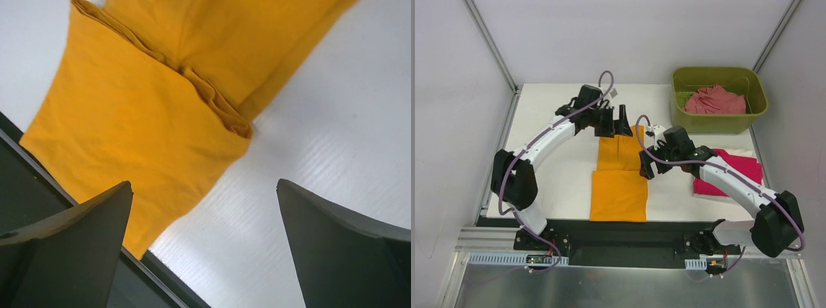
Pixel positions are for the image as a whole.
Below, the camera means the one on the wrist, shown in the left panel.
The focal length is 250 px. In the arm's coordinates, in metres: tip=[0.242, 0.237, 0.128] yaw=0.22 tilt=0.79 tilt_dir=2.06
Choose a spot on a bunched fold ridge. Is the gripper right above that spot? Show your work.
Bunched fold ridge: pixel (215, 100)
Going straight down, the gripper lands at: (230, 163)
Error right in the picture ≈ -0.014 m
Error up in the picture ≈ 0.060 m
Picture right, in the arm's axes = (cos(yaw), sin(yaw)) = (cos(0.22), sin(0.22)) = (0.976, 0.218)
Picture up, in the arm's axes = (-sin(yaw), cos(yaw)) = (-0.218, 0.976)
Move = error right * picture right + error up * picture up = -0.014 * (0.976, 0.218) + 0.060 * (-0.218, 0.976) = (-0.027, 0.056) m
Goal = tip + move = (0.242, 0.237) + (-0.027, 0.056) = (0.215, 0.293) m
Length of the move = sqrt((-0.027)^2 + 0.056^2) = 0.062 m
Lined up (within 0.02 m)? 0.062 >= 0.02, so no
